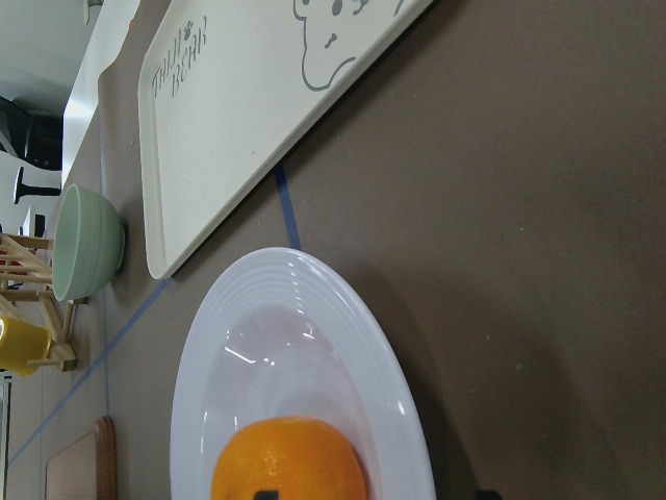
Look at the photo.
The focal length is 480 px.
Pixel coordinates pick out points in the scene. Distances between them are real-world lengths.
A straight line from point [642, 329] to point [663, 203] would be 4 cm long.
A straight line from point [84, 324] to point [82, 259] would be 21 cm long.
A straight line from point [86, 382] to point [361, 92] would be 56 cm long.
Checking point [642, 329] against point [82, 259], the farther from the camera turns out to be point [82, 259].
